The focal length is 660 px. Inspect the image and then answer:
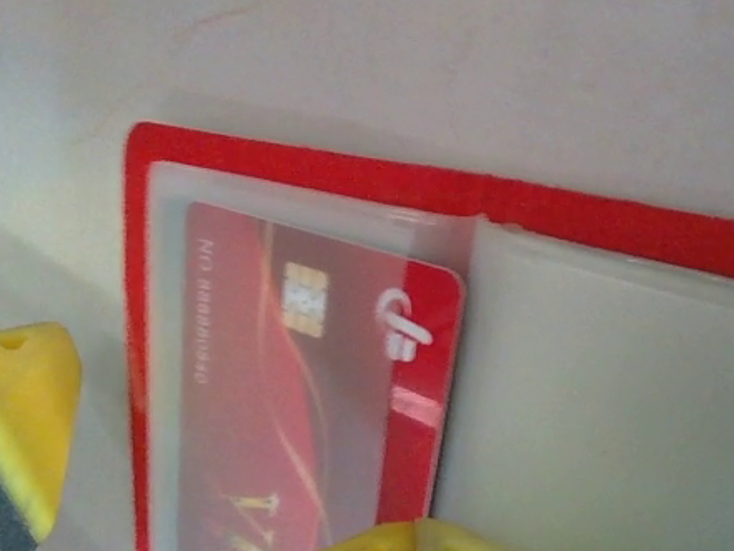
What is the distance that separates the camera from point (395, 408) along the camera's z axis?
106 millimetres

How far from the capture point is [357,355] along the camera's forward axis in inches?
4.34

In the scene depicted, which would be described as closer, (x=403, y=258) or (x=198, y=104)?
(x=403, y=258)

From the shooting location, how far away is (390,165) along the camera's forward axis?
4.01 inches

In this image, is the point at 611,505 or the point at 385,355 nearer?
the point at 611,505

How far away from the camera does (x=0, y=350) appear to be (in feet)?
0.412

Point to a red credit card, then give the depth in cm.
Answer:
[302, 405], 12.0 cm

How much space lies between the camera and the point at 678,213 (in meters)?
0.077

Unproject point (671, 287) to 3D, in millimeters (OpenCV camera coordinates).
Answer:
(37, 1, 77)

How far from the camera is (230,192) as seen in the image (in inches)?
4.95

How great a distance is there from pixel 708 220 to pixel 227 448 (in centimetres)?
10.2

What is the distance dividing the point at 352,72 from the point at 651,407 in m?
0.067

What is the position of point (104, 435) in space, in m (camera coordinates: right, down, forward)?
(-0.068, 0.041, 0.170)

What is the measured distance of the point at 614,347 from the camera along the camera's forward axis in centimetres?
8.3

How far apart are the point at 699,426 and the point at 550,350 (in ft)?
0.069

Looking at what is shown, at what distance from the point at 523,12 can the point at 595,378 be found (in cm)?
4.9

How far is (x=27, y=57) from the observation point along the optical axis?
16.6 cm
